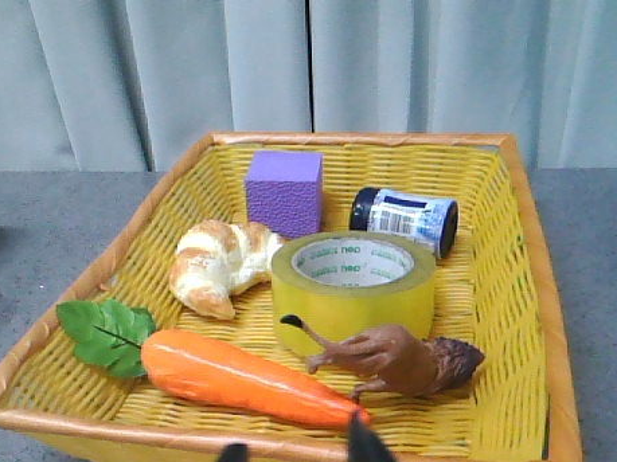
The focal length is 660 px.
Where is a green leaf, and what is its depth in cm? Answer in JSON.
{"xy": [110, 329], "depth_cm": 41.1}
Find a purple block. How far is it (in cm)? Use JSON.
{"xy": [284, 180], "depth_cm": 53.2}
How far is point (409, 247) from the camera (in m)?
0.46
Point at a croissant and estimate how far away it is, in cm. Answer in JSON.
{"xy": [221, 258], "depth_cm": 48.5}
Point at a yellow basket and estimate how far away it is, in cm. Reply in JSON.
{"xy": [507, 426], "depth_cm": 33.7}
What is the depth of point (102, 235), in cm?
63.5
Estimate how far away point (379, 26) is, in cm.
65.3
